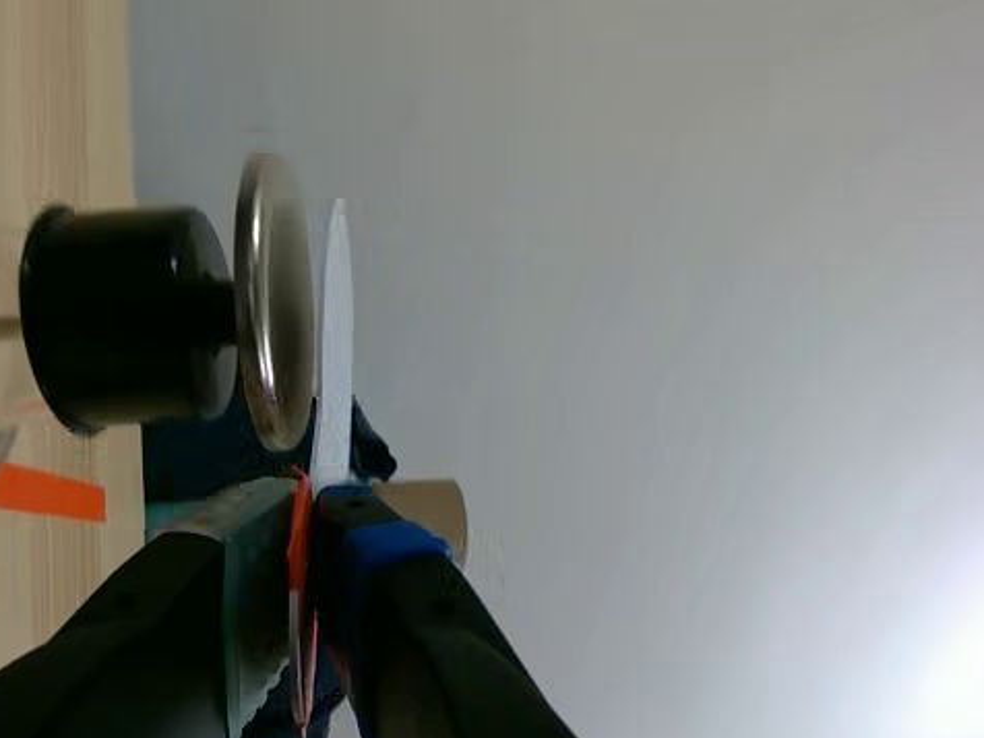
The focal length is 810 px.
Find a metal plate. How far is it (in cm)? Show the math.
Pixel: (273, 269)
Endpoints: (266, 153), (282, 448)
Size in the image = √((282 − 266)² + (448 − 153)²) = 295 px
Physical size ≈ 4.7 cm
Depth = focal length × physical size / size in the image = 810 × 4.7 / 295 = 12.9 cm
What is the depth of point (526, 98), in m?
0.889
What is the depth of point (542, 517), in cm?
124.5
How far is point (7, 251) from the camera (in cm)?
35.3
